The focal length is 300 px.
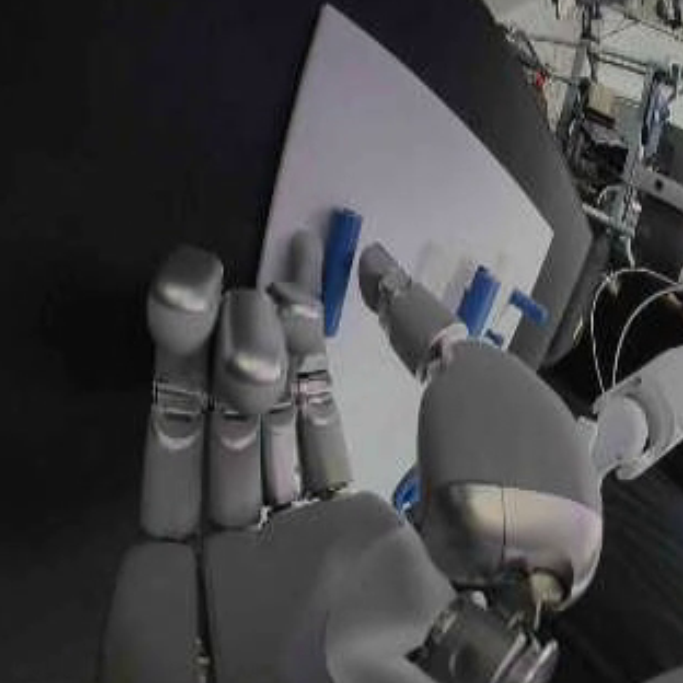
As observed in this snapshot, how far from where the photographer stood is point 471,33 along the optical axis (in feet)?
0.419

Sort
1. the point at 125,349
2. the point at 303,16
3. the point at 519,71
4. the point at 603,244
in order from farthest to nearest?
the point at 603,244 → the point at 519,71 → the point at 125,349 → the point at 303,16

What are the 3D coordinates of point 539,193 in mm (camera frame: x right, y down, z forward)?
(214, -127, 257)

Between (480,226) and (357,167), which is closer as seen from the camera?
(357,167)

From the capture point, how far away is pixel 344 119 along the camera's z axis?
0.115m

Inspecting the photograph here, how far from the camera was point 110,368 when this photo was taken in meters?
0.108

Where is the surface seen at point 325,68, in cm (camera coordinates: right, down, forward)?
(-0.8, -8.9, 10.0)

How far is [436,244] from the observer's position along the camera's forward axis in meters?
0.187

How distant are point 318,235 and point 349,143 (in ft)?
0.123

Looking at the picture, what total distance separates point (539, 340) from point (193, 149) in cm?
63.7

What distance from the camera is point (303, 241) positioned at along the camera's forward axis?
4.99 inches

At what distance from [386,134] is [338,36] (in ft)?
0.152

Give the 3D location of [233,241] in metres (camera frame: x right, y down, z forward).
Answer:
(-0.046, -0.034, 0.118)

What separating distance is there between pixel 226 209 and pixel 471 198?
16.6 centimetres

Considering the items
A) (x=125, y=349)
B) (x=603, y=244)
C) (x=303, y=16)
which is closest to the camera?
(x=303, y=16)

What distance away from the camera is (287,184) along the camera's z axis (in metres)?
0.115

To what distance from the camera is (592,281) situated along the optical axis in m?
1.155

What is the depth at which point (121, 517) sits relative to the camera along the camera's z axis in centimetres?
14.1

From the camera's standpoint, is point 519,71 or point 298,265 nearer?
point 298,265

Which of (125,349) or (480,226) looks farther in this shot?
(480,226)

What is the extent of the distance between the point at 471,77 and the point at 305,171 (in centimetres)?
12.4

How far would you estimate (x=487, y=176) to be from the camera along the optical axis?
0.189 metres

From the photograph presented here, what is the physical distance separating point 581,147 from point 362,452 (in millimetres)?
1523
